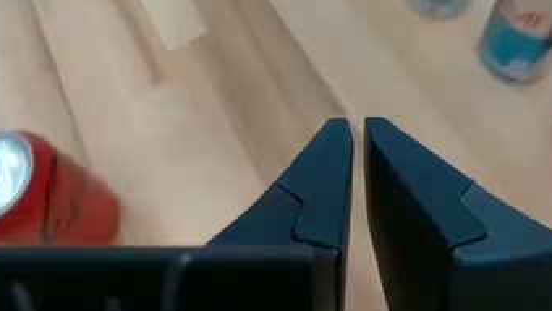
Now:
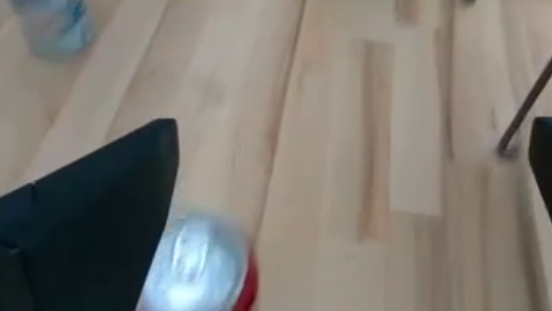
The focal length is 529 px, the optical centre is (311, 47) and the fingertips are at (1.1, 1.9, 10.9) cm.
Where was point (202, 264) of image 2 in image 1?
out of view
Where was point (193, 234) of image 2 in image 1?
out of view
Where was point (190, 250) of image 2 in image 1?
out of view
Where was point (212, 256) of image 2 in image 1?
[3, 156]
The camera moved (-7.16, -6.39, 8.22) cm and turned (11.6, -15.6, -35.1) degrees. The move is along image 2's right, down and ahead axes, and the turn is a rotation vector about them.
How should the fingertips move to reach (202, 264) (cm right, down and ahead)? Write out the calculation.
Same point in image 1: out of view, so can't triangulate
Depth by eye ≈ 24.5 cm
Right of the camera = (x − centre x) × depth ÷ focal length = (202 − 311) × 24.5 ÷ 529 = -5.0 cm
Down from the camera = (y − centre y) × depth ÷ focal length = (264 − 47) × 24.5 ÷ 529 = 10.1 cm
From the fingertips = (right, down, depth) − fingertips = (-5.0, 10.1, 24.5) − (1.1, 1.9, 10.9) = (-6.1, 8.2, 13.6) cm
Between the fingers? no
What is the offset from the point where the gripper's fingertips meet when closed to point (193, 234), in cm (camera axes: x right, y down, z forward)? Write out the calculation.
Same point in image 1: out of view, so can't triangulate
Depth by eye ≈ 25.4 cm
Right of the camera = (x − centre x) × depth ÷ focal length = (193 − 311) × 25.4 ÷ 529 = -5.7 cm
Down from the camera = (y − centre y) × depth ÷ focal length = (234 − 47) × 25.4 ÷ 529 = 9.0 cm
From the fingertips = (right, down, depth) − fingertips = (-5.7, 9.0, 25.4) − (1.1, 1.9, 10.9) = (-6.8, 7.1, 14.5) cm
Between the fingers? no
